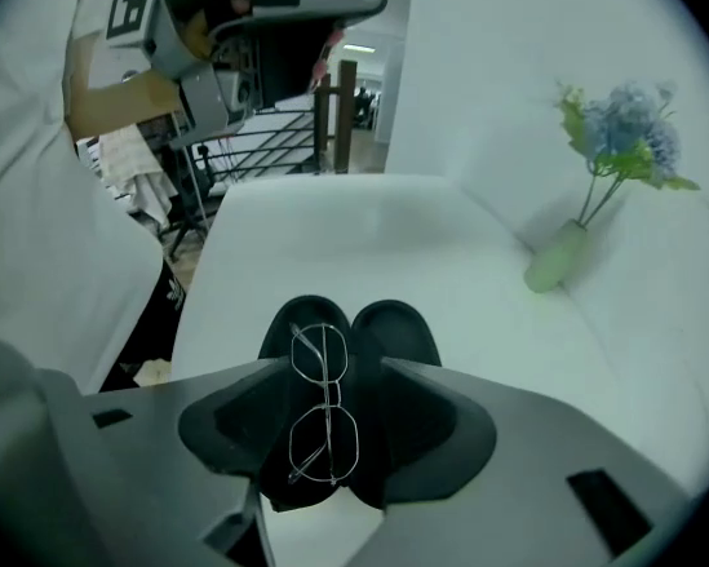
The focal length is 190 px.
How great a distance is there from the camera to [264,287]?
0.213 m

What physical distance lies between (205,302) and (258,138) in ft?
8.419

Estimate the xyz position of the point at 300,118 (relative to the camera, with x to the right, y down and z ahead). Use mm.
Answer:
(-579, -1846, 1696)

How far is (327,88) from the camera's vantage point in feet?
4.649

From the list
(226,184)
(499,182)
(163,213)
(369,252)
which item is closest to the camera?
(369,252)

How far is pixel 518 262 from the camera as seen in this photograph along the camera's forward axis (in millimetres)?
311

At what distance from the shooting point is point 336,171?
2067mm

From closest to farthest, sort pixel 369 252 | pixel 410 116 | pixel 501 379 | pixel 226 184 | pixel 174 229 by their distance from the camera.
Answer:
pixel 501 379 → pixel 369 252 → pixel 410 116 → pixel 174 229 → pixel 226 184

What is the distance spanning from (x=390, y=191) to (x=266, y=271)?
32.8 centimetres

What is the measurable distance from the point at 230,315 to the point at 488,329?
0.299 metres

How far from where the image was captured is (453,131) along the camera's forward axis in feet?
1.478

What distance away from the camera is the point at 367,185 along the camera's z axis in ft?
1.377

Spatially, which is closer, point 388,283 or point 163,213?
point 388,283

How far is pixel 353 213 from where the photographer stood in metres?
0.333

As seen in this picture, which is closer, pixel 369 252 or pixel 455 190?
pixel 369 252

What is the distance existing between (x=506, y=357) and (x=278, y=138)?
9.194 ft

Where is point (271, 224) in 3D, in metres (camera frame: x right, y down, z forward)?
(-0.133, -0.095, 0.288)

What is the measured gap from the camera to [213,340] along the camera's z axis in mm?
164

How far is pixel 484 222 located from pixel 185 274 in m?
1.790

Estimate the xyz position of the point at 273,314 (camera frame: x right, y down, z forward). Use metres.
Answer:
(-0.085, 0.034, 0.194)

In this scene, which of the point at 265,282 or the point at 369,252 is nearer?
the point at 265,282

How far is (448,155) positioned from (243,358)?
0.698m

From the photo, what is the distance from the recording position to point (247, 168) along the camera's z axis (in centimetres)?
164.9
